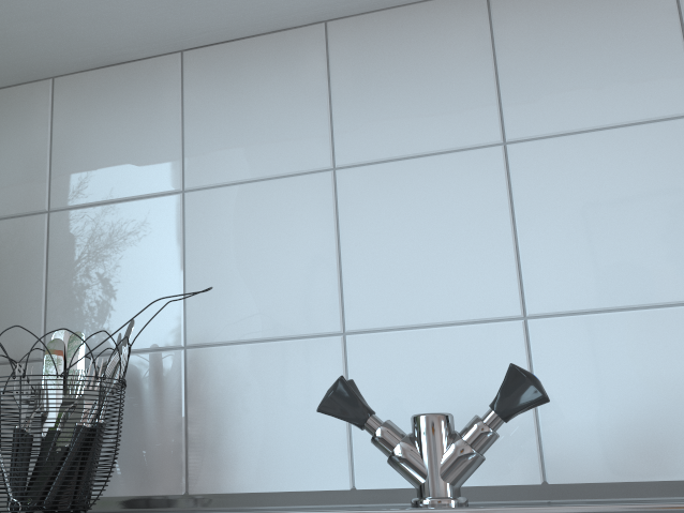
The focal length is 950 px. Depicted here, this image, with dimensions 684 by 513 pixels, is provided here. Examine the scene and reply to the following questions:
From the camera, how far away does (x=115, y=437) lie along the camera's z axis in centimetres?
101

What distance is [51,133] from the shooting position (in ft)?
3.91

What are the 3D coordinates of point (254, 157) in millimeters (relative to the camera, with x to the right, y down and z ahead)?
(-102, -115, 1100)

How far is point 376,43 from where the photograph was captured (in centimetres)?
109

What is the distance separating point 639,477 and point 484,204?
11.8 inches

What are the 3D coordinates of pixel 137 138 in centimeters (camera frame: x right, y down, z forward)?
(-25, -15, 115)

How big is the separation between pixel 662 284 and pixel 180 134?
56 centimetres

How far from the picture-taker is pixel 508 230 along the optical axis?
1.01 metres

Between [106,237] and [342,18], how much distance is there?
385 mm

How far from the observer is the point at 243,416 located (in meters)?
1.04

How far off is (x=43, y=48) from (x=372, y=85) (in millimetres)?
409

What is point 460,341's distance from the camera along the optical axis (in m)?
0.99

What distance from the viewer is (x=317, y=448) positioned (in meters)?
1.01

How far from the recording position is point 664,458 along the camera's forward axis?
92 cm

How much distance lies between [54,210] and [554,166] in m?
0.60

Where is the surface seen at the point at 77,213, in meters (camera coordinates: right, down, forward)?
(-0.33, -0.05, 1.15)

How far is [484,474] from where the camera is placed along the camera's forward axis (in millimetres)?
960

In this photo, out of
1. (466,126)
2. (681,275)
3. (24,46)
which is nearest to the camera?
(681,275)

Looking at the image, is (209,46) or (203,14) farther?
(209,46)

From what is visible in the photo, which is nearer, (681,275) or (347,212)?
(681,275)

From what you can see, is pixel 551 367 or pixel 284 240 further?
pixel 284 240

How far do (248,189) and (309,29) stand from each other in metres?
0.21

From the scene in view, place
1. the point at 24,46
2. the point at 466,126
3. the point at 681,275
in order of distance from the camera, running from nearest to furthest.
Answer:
the point at 681,275 → the point at 466,126 → the point at 24,46
